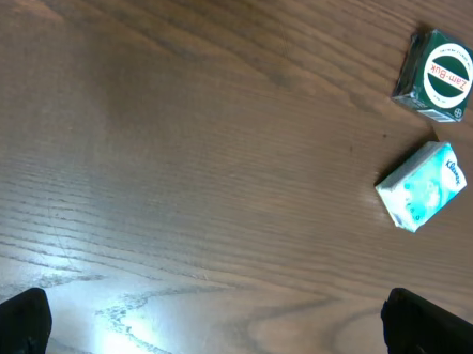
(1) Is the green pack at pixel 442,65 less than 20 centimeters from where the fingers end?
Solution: No
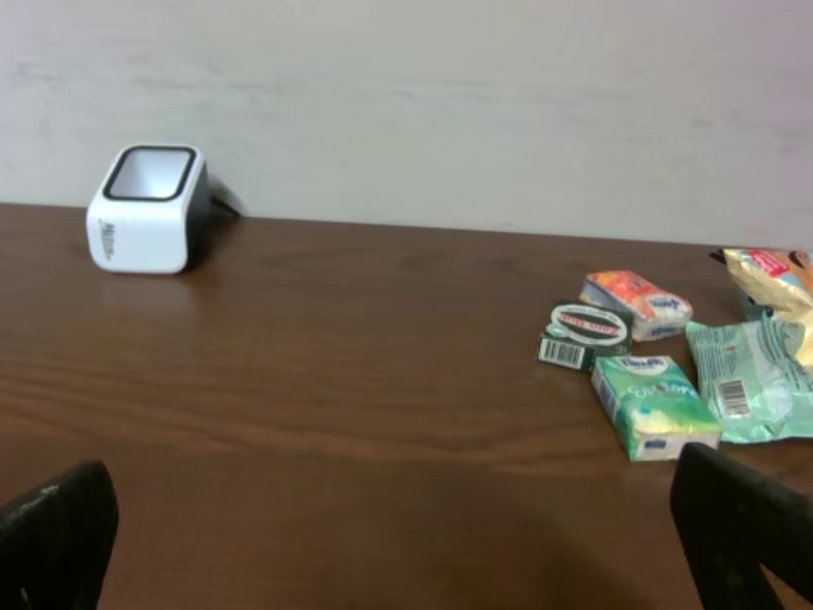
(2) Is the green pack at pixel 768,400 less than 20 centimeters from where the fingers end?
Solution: No
